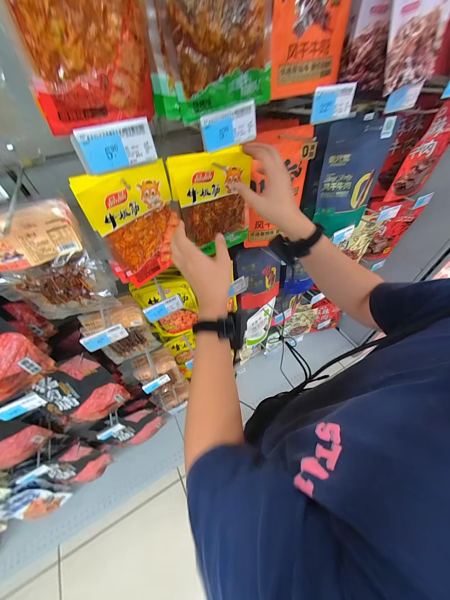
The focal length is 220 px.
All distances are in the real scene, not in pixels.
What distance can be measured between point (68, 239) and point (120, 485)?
50.11 inches

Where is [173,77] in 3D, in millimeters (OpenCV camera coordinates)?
(-69, -300, 293)

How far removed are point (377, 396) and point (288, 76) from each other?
52.3cm

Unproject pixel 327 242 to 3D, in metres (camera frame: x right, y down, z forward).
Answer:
(0.200, -0.112, 0.424)

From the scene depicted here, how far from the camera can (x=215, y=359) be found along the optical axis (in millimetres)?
310

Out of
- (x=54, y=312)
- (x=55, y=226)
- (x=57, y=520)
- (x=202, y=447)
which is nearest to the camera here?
(x=202, y=447)

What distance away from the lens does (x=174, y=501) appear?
114.1cm

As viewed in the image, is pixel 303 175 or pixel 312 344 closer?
pixel 303 175

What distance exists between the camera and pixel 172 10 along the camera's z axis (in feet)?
0.809

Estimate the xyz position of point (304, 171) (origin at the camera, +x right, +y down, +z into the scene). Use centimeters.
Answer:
(20.3, -33.0, 56.0)

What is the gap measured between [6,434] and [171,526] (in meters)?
1.000

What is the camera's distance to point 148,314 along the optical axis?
1.577 ft

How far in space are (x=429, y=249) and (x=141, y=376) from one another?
4.979 feet

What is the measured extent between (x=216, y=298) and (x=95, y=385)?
29.61 inches

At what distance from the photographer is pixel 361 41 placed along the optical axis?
14.90 inches

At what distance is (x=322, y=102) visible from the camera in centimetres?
35.2

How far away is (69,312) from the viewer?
0.454 metres

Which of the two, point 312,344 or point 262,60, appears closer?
point 262,60

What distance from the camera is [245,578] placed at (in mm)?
152

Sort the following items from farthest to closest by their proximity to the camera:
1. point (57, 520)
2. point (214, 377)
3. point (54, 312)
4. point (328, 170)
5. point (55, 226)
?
1. point (57, 520)
2. point (328, 170)
3. point (54, 312)
4. point (55, 226)
5. point (214, 377)

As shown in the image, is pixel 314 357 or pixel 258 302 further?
pixel 314 357

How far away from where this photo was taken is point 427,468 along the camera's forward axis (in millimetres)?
120

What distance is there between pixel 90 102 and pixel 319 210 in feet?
1.850
